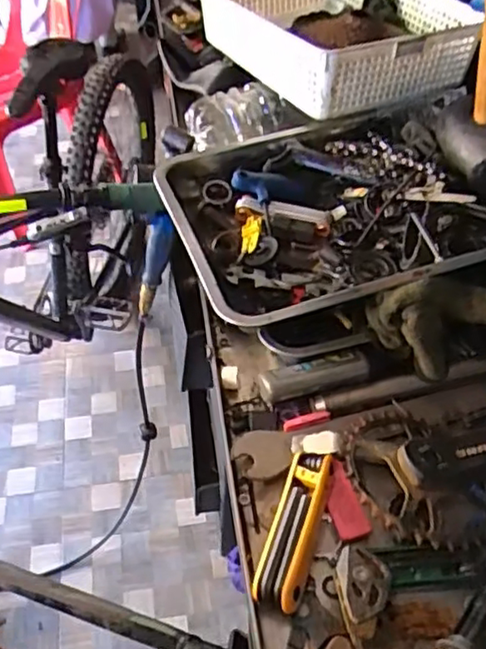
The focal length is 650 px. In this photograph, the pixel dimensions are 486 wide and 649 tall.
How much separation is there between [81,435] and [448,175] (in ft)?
3.768

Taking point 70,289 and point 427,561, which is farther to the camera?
point 70,289

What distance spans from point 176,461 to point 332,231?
36.61 inches

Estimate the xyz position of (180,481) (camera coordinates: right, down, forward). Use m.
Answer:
(-0.143, 0.358, 1.465)

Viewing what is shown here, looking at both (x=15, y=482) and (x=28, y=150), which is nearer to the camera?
(x=15, y=482)

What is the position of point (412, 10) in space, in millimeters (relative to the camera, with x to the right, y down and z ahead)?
(215, -400, 864)

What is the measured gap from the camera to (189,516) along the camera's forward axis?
4.646ft

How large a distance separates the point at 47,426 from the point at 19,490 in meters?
0.179

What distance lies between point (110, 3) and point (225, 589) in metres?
2.127

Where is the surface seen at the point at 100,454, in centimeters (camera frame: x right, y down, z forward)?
(-34.1, 31.1, 153.0)

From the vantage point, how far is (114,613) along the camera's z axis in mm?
585

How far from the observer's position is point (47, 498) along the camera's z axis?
1447mm

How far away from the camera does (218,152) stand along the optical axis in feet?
2.550

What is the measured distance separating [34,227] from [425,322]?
425 millimetres

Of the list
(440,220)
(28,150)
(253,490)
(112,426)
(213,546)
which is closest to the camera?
(253,490)

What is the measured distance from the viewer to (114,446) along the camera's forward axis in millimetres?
1541

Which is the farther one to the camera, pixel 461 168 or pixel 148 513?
pixel 148 513

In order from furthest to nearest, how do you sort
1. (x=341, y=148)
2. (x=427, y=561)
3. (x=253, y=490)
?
(x=341, y=148), (x=253, y=490), (x=427, y=561)

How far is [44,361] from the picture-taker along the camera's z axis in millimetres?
1676

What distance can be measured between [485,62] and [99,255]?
135.0cm

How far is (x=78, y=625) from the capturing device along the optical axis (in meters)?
1.272

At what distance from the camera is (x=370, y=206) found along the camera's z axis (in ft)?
2.338

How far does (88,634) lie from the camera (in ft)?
4.157
